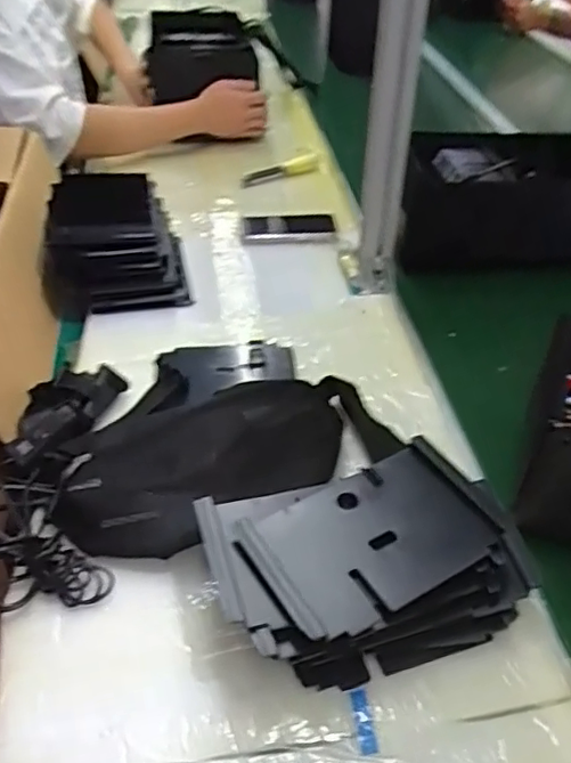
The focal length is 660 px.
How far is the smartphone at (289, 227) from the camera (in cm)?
100.4
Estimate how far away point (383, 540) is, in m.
0.500
